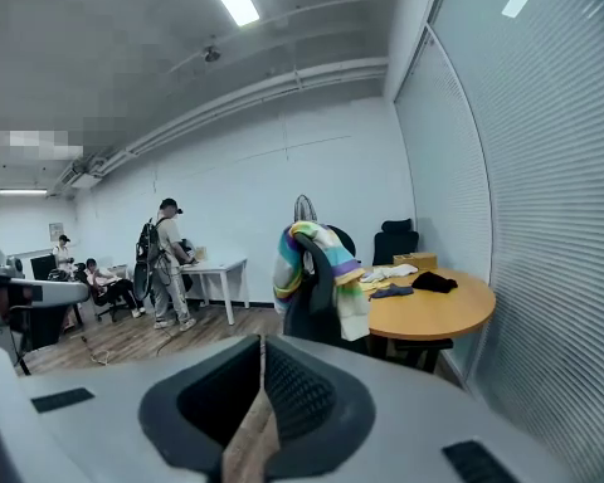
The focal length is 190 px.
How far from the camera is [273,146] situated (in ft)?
7.555

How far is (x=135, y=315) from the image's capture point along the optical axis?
7.154ft

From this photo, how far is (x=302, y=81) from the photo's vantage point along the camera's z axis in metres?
1.730

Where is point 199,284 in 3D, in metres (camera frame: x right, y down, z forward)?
(-1.602, 0.705, 2.679)

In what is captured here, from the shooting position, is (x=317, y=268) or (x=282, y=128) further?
(x=282, y=128)

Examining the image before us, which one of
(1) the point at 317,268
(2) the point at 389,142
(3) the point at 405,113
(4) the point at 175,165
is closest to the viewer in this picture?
(1) the point at 317,268

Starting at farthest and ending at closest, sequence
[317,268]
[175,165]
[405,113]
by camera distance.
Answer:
[175,165], [405,113], [317,268]

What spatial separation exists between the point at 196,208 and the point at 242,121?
1461 millimetres

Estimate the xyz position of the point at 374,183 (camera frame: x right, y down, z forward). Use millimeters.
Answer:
(855, -672, 2150)

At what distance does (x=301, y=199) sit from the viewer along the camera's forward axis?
5.968ft

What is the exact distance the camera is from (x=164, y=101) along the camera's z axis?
2134 mm

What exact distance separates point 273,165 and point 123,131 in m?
2.887

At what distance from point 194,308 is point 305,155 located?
2772 mm

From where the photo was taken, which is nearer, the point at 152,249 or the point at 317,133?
the point at 152,249

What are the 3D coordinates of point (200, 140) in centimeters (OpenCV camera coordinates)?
(-151.8, -158.9, 244.3)

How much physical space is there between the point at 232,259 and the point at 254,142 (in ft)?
5.390

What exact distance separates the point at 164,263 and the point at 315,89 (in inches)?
115.34

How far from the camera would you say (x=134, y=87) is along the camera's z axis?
64.35 inches

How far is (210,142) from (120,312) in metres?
3.281

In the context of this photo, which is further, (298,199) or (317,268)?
(298,199)

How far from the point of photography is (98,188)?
2.974 meters

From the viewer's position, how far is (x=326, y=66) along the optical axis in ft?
5.069

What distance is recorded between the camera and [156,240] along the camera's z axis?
1777 mm
